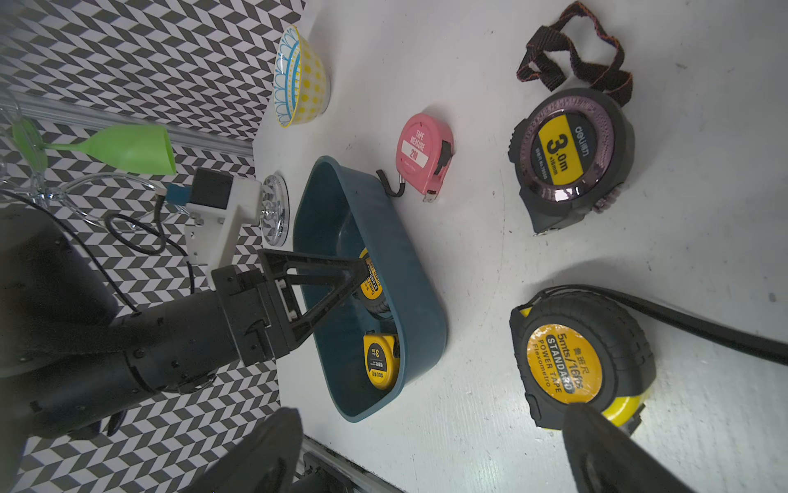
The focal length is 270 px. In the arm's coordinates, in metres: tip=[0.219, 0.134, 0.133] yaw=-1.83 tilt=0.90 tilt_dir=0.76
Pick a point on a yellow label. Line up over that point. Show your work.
Yellow label: at (564, 363)
Where the gripper would land: (537, 347)
Error right in the image ≈ 0.015 m
Error up in the image ≈ -0.004 m
Image right, in the arm's axes = (cos(yaw), sin(yaw)) = (cos(-1.83), sin(-1.83)) = (-0.256, -0.967)
Image up, in the arm's axes = (-sin(yaw), cos(yaw)) = (0.967, -0.256)
Move = error right * image right + error up * image up = 0.015 * (-0.256, -0.967) + (-0.004) * (0.967, -0.256) = (-0.008, -0.013) m
Goal = tip + move = (0.219, 0.134) + (-0.008, -0.013) = (0.211, 0.121) m
Length of the move = sqrt((-0.008)^2 + (-0.013)^2) = 0.015 m
Already lined up (within 0.02 m)? 0.015 < 0.02, so yes
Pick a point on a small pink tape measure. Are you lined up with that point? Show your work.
Small pink tape measure: at (425, 146)
Where the gripper would land: (537, 347)
Error right in the image ≈ -0.099 m
Error up in the image ≈ 0.132 m
Image right, in the arm's axes = (cos(yaw), sin(yaw)) = (cos(-1.83), sin(-1.83)) = (-0.256, -0.967)
Image up, in the arm's axes = (-sin(yaw), cos(yaw)) = (0.967, -0.256)
Move = error right * image right + error up * image up = -0.099 * (-0.256, -0.967) + 0.132 * (0.967, -0.256) = (0.153, 0.062) m
Goal = tip + move = (0.219, 0.134) + (0.153, 0.062) = (0.372, 0.196) m
Length of the move = sqrt(0.153^2 + 0.062^2) = 0.165 m
Lined up (within 0.02 m)? 0.165 >= 0.02, so no
